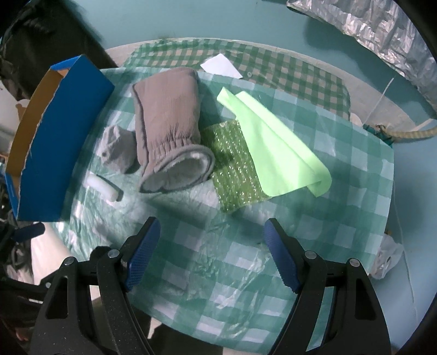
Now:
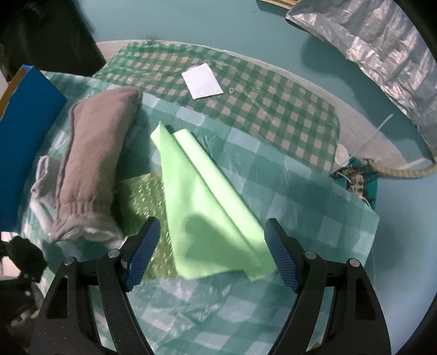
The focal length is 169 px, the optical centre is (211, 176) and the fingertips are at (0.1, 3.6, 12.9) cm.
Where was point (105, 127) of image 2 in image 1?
[185, 89]
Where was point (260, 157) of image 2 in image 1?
[300, 107]
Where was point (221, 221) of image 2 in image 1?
[285, 150]
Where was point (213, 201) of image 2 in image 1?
[277, 137]
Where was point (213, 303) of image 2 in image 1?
[291, 223]
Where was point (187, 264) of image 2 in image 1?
[268, 184]
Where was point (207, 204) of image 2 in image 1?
[273, 139]
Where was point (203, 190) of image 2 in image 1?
[268, 129]
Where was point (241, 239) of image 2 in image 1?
[302, 163]
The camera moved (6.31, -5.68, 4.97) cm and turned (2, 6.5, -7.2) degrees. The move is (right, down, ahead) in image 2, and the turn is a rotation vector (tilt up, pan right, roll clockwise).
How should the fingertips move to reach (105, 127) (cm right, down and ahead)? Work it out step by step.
Same point in image 1: (185, 89)
Lens distortion: too large to triangulate
Depth by eye: about 13.7 cm
Right of the camera: about -10.5 cm
Down from the camera: about -4.8 cm
Offset = (right, down, depth) - fingertips = (-10.5, -4.8, 13.7) - (0.1, 3.6, 12.9) = (-10.6, -8.4, 0.8) cm
Would the fingertips close on that exact spot? no
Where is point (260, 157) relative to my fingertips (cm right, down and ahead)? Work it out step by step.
Same point in image 1: (300, 107)
Lens distortion: too large to triangulate
Depth by eye: about 17.2 cm
Right of the camera: about 5.2 cm
Down from the camera: about -2.0 cm
Offset = (right, down, depth) - fingertips = (5.2, -2.0, 17.2) - (0.1, 3.6, 12.9) = (5.1, -5.6, 4.3) cm
Would the fingertips close on that exact spot? no
